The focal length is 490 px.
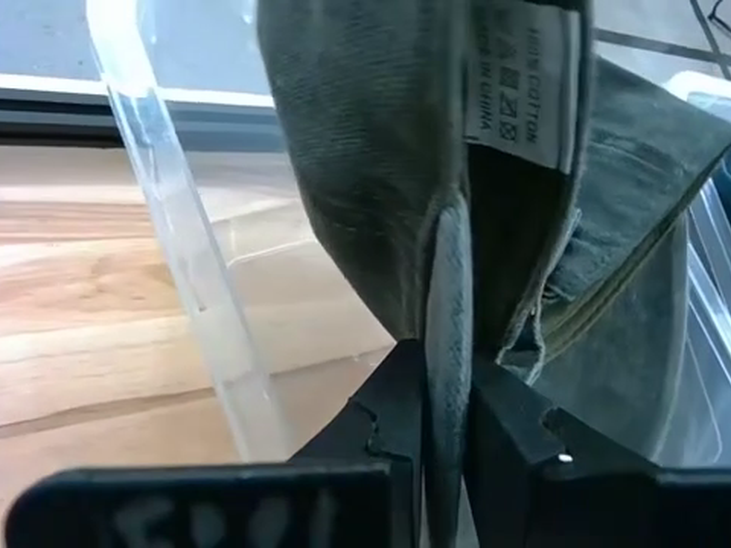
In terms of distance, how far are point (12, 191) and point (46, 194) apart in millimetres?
14

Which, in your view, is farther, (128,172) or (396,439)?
(128,172)

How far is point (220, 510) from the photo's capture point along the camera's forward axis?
0.120 feet

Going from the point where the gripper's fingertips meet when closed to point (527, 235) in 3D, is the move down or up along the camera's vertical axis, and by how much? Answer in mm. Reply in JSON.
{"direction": "up", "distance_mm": 28}

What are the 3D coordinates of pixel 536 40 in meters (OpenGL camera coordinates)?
(0.029, 0.040, -0.083)

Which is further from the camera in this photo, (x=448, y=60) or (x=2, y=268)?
(x=2, y=268)

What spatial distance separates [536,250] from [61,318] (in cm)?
23.9

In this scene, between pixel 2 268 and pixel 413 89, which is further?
pixel 2 268

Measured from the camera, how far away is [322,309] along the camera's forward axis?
11.94 inches

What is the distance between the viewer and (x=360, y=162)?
102 mm

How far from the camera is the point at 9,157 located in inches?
10.46

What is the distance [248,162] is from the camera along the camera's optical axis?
0.32 m

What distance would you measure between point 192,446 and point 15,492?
0.235 ft

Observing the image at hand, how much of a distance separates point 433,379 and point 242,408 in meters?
0.20

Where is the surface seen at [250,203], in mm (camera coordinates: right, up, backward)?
(-70, 43, -309)

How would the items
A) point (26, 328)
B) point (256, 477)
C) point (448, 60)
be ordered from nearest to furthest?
point (256, 477), point (448, 60), point (26, 328)

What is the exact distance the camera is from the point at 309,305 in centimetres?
30.2

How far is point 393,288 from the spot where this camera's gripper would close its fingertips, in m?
0.02

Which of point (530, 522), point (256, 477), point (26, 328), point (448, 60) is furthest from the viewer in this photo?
point (26, 328)

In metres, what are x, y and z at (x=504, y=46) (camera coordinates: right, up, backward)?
(0.025, 0.040, -0.085)

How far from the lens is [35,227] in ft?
0.85

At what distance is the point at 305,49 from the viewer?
10.1 centimetres

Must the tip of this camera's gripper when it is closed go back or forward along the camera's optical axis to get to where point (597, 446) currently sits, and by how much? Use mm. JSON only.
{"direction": "back", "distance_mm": 47}

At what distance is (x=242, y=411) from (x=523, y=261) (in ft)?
0.68

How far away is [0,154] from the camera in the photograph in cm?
26.5

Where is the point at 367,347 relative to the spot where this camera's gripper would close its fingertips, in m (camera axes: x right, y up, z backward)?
(-0.016, -0.026, -0.198)
